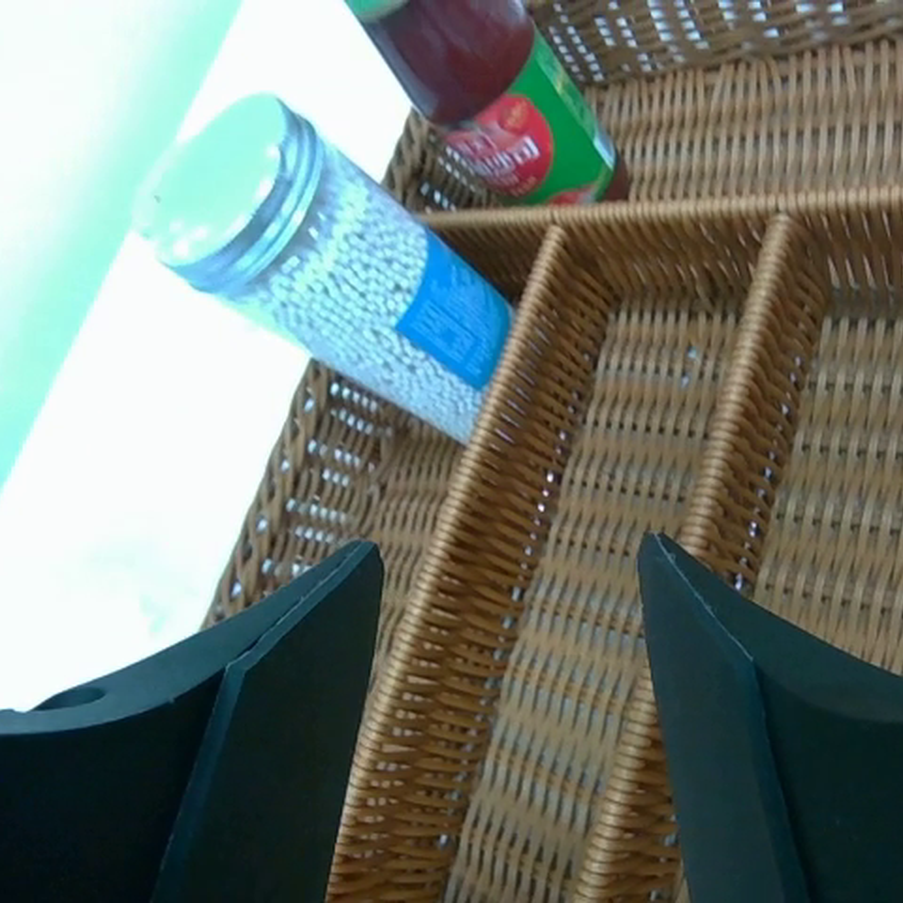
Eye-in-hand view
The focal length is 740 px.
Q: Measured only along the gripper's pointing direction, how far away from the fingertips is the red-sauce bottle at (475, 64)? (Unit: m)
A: 0.184m
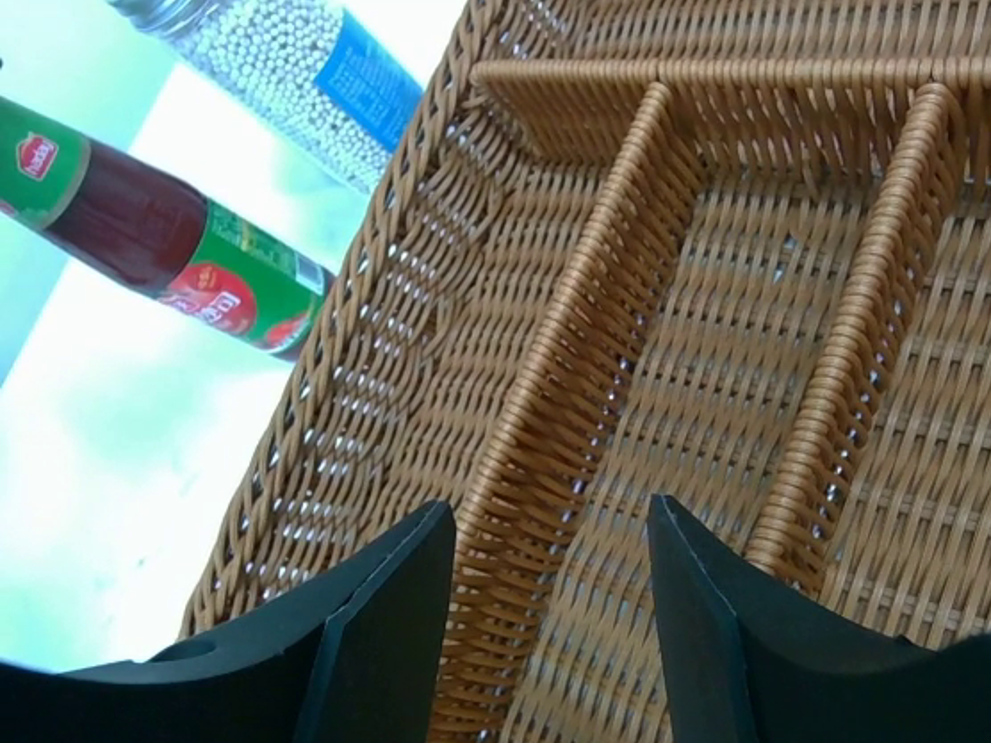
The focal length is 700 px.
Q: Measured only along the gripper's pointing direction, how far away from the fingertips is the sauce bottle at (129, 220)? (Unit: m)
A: 0.157m
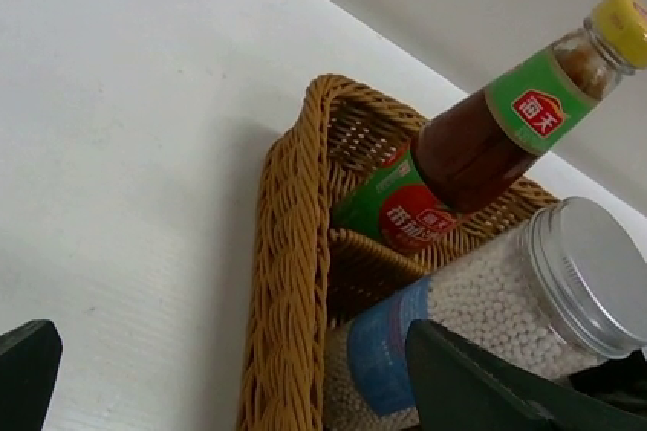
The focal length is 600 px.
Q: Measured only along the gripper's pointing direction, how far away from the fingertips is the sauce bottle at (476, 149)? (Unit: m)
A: 0.136m
